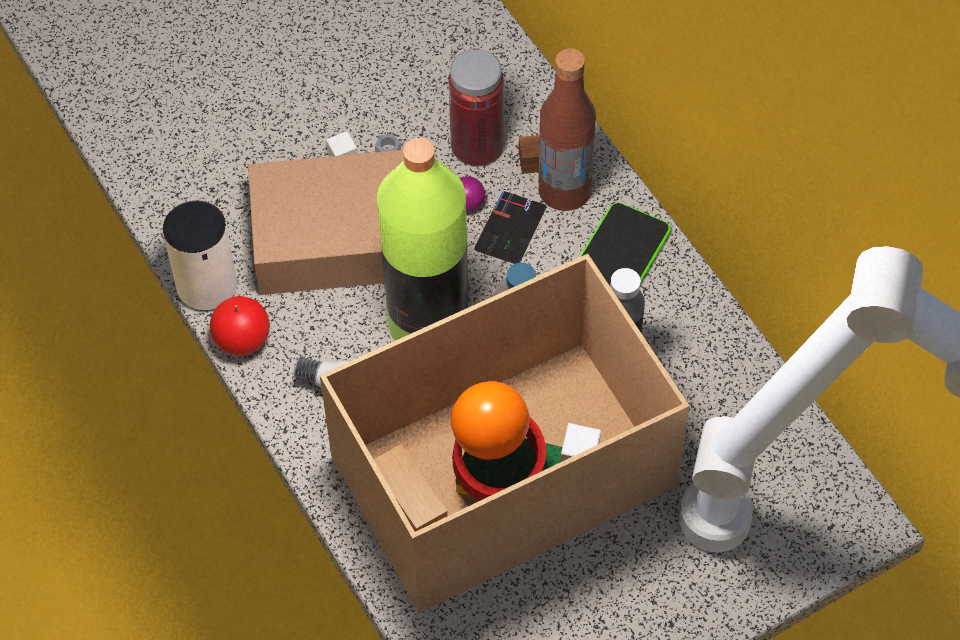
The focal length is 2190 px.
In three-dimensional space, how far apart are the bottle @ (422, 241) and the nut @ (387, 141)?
Close to 0.36m.
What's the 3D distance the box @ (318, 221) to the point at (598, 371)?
approx 0.34m
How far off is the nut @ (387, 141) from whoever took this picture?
The nut @ (387, 141) sits about 2.49m away.
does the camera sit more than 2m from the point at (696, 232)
yes
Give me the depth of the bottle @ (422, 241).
I'd estimate 2.16m.
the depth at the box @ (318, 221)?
It's about 2.36m away.
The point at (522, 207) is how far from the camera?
It's 2.45m away.
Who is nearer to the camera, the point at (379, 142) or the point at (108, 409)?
The point at (379, 142), it seems.
